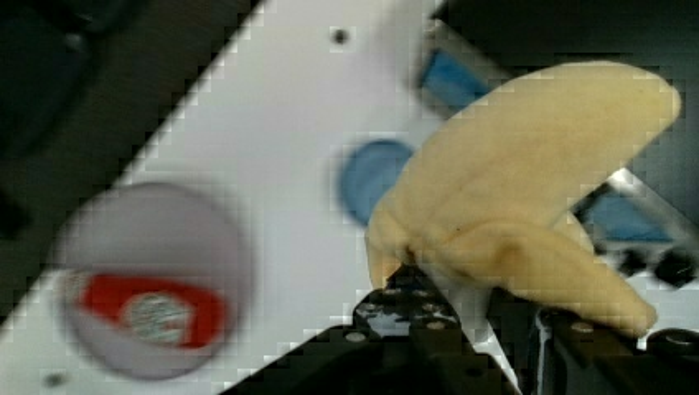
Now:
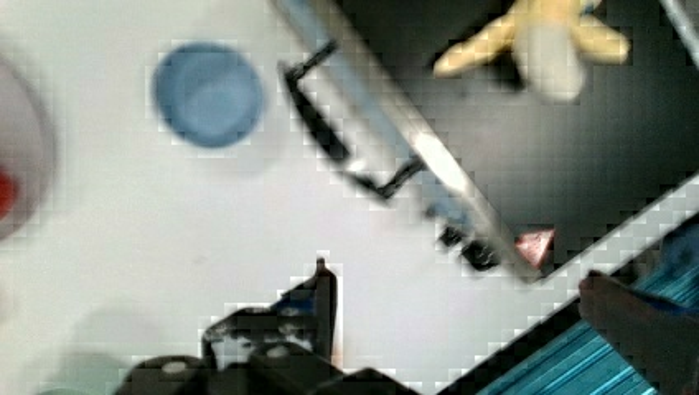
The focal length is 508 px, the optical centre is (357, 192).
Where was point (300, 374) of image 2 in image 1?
on the gripper
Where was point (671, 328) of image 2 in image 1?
on the gripper
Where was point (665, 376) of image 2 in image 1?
on the gripper
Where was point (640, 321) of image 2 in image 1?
on the gripper
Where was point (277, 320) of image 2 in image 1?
on the gripper
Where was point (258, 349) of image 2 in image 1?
on the gripper
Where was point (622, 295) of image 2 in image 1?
on the gripper
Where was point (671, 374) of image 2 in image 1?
on the gripper
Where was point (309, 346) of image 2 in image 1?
on the gripper
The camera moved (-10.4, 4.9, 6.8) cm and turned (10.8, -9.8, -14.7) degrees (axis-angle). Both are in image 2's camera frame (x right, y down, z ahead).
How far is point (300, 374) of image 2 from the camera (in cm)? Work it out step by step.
Same point in image 1: it moves with the camera, so can't triangulate
Depth by eye ≈ 9.4 cm
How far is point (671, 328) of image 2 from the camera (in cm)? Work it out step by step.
Same point in image 1: it moves with the camera, so can't triangulate
Depth by eye ≈ 12.2 cm
